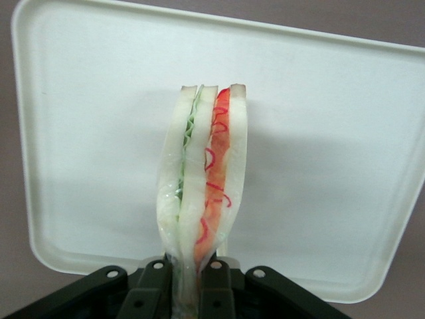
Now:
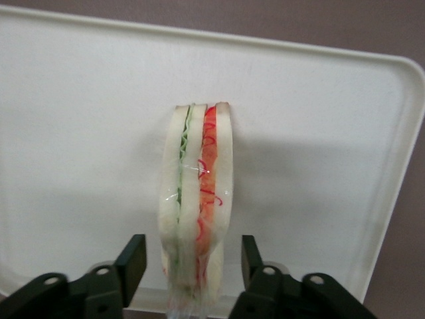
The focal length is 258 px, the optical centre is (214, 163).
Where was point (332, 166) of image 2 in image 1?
[362, 153]
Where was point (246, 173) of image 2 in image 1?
[282, 158]
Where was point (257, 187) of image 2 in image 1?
[291, 172]
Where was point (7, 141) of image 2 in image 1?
[56, 122]
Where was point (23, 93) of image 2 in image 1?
[73, 76]
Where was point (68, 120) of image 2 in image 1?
[114, 103]
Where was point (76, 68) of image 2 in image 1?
[126, 53]
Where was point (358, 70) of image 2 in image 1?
[395, 62]
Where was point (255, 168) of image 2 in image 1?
[291, 154]
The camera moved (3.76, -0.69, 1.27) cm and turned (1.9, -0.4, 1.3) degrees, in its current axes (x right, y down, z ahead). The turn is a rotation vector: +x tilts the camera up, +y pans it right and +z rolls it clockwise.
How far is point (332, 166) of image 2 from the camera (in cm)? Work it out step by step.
Same point in image 1: (362, 153)
Lens distortion: small
Corrected for the turn = (362, 153) rotated by (-1.9, 0.4, -1.3) degrees = (364, 158)
Parallax in x = 364 - 332 = 32 px
Pixels from centre = 364 - 214 = 150 px
Depth = (focal length · move right - pixels from centre · move ahead) / parallax = (258 · 3.76 - 150 · 1.27) / 32 = (970.08 - 190.5) / 32 = 779.58 / 32 = 24.4 cm
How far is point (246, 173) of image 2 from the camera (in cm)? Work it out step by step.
Same point in image 1: (282, 158)
Lens distortion: small
Corrected for the turn = (282, 158) rotated by (-1.9, 0.4, -1.3) degrees = (284, 165)
Parallax in x = 284 - 246 = 38 px
Pixels from centre = 284 - 214 = 70 px
Depth = (focal length · move right - pixels from centre · move ahead) / parallax = (258 · 3.76 - 70 · 1.27) / 38 = (970.08 - 88.9) / 38 = 881.18 / 38 = 23.2 cm
